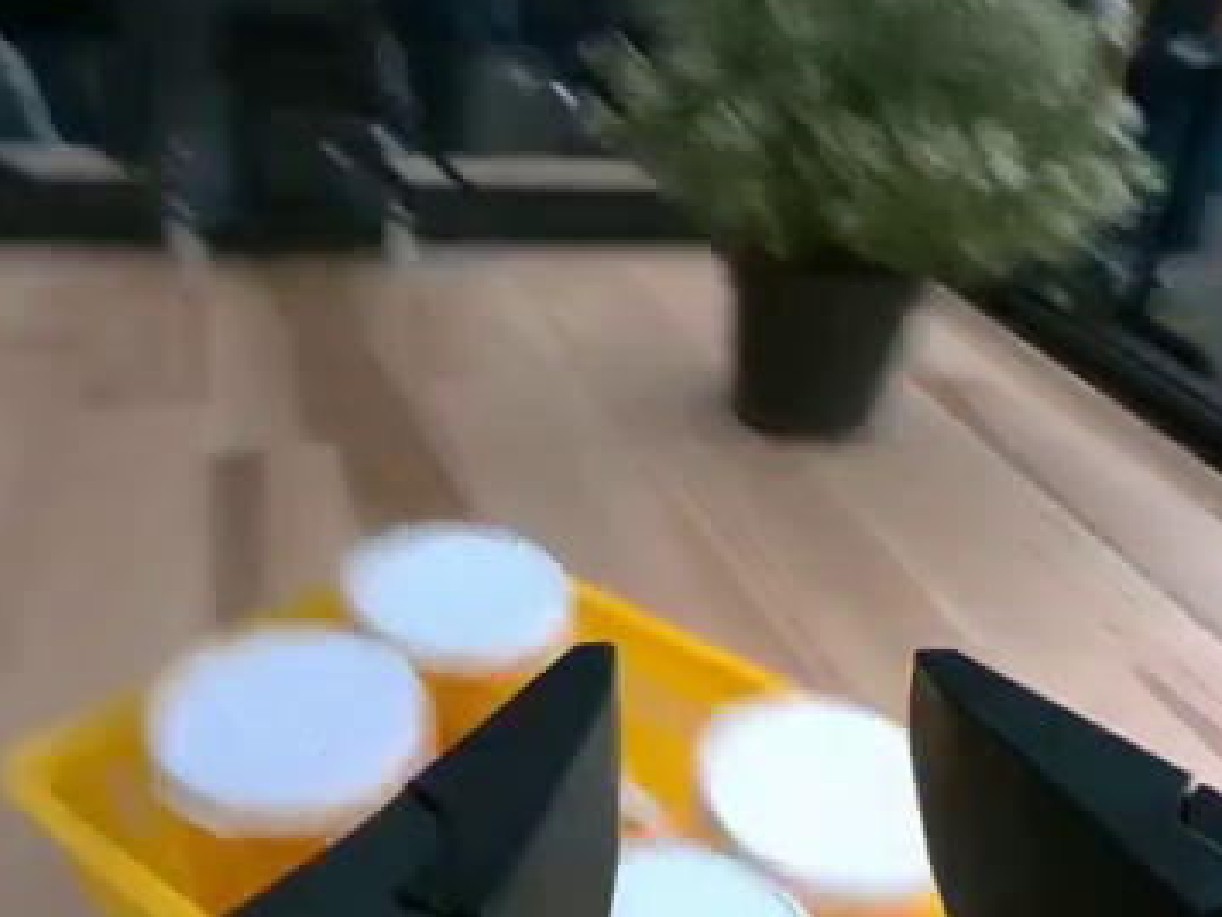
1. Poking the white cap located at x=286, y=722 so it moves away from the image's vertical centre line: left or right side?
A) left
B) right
B
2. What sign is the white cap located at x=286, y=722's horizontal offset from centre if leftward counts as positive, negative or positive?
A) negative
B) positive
B
